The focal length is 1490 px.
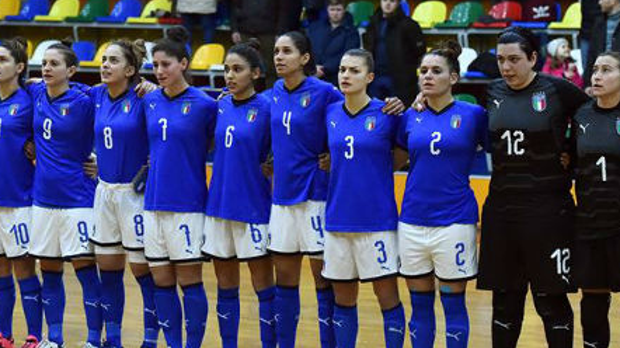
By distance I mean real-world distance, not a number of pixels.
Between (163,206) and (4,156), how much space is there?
114 centimetres

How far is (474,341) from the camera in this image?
408 inches

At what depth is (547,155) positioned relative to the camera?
7767mm

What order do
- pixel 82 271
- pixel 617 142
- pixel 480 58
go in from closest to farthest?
pixel 617 142 < pixel 82 271 < pixel 480 58

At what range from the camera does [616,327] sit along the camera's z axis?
1116 cm

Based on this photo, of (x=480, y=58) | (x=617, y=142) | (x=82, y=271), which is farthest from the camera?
(x=480, y=58)

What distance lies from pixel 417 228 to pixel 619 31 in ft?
22.1

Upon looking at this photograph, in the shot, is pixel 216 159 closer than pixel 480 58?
Yes

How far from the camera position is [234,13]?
1731 centimetres

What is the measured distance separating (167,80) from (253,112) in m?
0.55

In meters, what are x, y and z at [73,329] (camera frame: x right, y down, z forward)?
(-1.66, 1.09, 10.39)

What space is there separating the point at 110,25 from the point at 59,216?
11.0 meters

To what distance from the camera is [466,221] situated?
7.97 meters

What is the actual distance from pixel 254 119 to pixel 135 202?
0.91 meters

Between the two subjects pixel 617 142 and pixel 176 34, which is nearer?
pixel 617 142

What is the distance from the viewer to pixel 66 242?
8.90m

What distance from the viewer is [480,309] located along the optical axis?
11.9 meters

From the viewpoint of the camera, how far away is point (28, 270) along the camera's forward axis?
30.1 ft

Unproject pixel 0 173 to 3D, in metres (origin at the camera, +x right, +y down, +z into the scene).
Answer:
(-1.88, 0.00, 9.00)

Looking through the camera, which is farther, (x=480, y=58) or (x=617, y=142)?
(x=480, y=58)

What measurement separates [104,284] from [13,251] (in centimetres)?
61

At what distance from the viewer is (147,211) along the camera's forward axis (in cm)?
861

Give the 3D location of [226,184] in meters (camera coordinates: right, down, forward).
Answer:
(-0.47, 0.06, 8.44)
